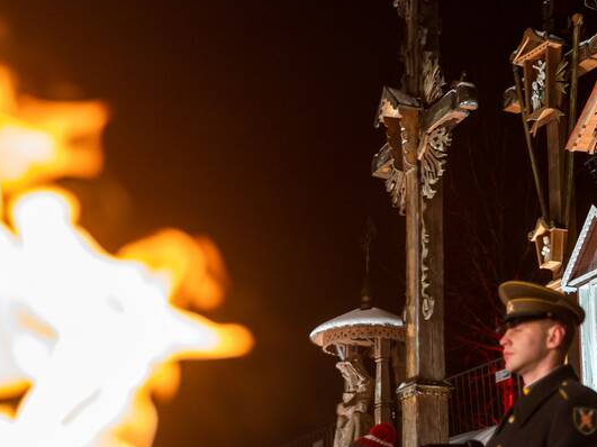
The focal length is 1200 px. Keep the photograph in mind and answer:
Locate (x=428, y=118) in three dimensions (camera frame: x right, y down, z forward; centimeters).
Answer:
(147, -119, 1373)

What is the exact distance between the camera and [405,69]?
14.3 metres

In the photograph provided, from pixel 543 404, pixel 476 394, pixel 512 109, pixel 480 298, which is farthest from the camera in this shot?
pixel 480 298

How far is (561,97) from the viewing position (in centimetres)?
1482

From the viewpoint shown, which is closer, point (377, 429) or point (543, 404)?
point (543, 404)

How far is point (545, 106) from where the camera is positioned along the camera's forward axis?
1481 cm

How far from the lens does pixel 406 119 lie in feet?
45.2

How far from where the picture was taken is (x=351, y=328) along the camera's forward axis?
17.8 m

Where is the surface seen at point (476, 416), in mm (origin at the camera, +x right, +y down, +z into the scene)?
(3404, 3699, 23099)

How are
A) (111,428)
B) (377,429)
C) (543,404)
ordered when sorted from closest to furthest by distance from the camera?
(543,404), (377,429), (111,428)

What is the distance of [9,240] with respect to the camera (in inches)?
384

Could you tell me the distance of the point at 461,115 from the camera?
1334cm

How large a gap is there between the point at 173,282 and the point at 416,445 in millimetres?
3995

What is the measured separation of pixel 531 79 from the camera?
15219 mm

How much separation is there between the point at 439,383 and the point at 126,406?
561 centimetres

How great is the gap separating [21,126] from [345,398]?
841 centimetres

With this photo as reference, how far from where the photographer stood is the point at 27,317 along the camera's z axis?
8807mm

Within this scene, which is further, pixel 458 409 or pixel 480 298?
pixel 480 298

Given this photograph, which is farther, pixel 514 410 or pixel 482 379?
pixel 482 379

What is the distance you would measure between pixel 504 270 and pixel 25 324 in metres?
28.7

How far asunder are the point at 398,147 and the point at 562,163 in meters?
2.22

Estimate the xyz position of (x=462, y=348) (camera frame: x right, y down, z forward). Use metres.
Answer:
(4.91, 3.76, 36.16)

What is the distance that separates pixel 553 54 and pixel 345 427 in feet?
23.4
